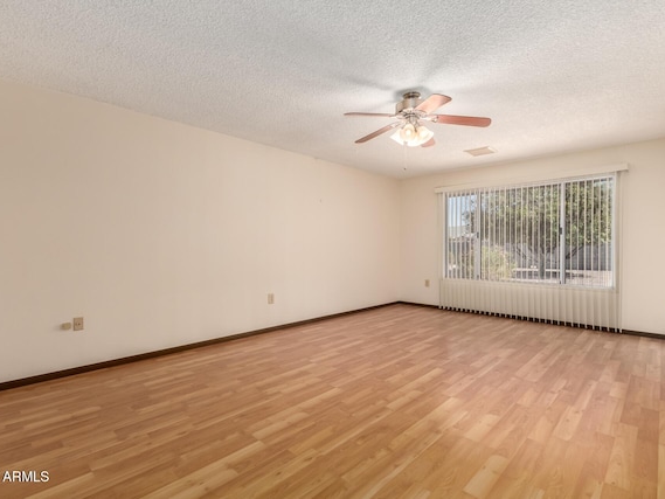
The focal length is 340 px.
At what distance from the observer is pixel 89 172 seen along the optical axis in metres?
3.16

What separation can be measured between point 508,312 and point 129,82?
5476 millimetres

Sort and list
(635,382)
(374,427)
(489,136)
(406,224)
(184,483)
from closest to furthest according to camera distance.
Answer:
(184,483) → (374,427) → (635,382) → (489,136) → (406,224)

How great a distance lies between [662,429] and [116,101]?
4793 millimetres

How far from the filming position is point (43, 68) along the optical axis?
2.59 m

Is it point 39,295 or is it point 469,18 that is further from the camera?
point 39,295

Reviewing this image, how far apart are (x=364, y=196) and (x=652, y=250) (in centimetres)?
394

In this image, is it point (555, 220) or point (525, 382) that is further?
point (555, 220)

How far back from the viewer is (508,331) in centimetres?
443

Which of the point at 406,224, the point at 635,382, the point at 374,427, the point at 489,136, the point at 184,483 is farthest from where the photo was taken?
the point at 406,224

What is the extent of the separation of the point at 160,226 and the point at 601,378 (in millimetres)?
4331

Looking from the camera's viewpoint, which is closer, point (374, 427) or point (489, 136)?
point (374, 427)

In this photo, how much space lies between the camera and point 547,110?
320 cm

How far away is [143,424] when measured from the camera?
7.20ft

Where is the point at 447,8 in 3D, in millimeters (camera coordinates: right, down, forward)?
(626, -1311, 1859)

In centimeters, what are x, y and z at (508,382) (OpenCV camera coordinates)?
(144, 109, 277)

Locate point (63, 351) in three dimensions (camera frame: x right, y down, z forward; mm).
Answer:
(-2316, 878, 3019)

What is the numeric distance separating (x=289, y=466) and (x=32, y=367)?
8.23ft

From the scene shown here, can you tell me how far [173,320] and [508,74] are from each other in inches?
151

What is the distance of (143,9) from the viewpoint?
193 centimetres

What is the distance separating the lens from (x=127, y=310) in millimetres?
3376

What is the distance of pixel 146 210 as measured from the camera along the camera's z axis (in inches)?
138

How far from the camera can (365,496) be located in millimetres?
1543
